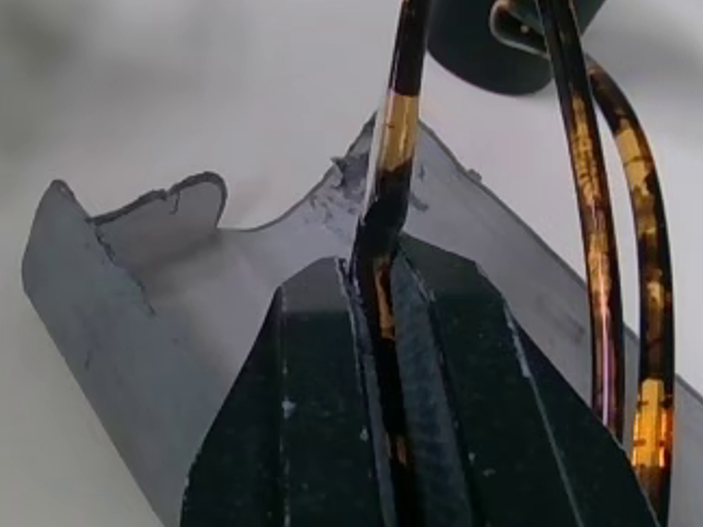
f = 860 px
Compare the depth of the surface at (567, 428) and the surface at (46, 270). Which is farther?
A. the surface at (567, 428)
B. the surface at (46, 270)
B
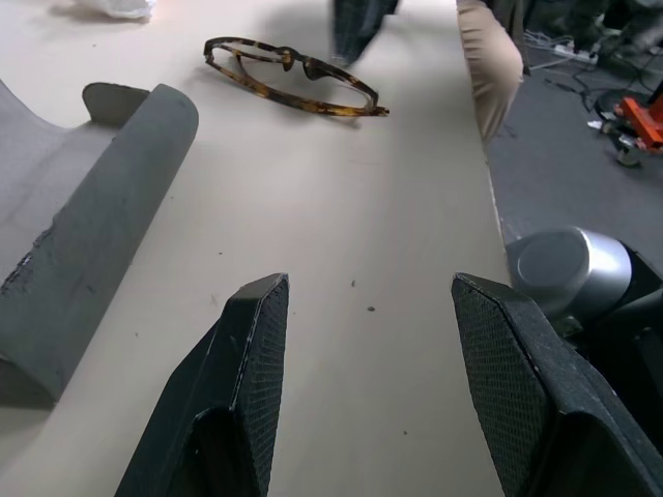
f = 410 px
Compare the depth of the surface at (61, 259) and the surface at (229, 112). Which is farther?
A. the surface at (61, 259)
B. the surface at (229, 112)
B
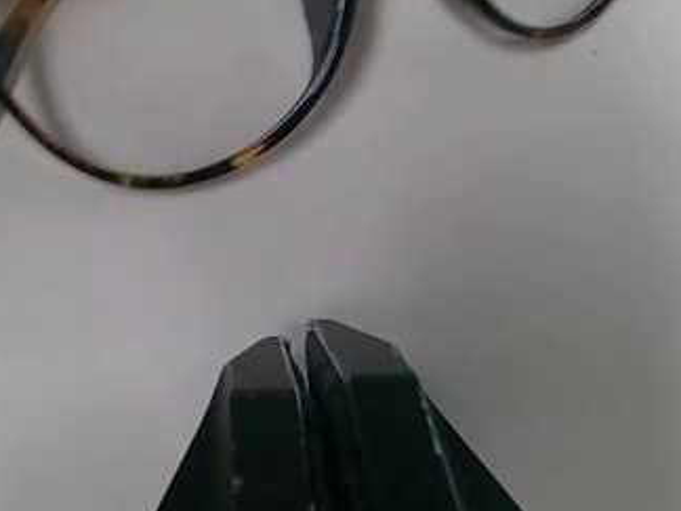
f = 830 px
Compare the depth of the surface at (148, 24) and the surface at (413, 383). Which is farther?
A. the surface at (148, 24)
B. the surface at (413, 383)
A
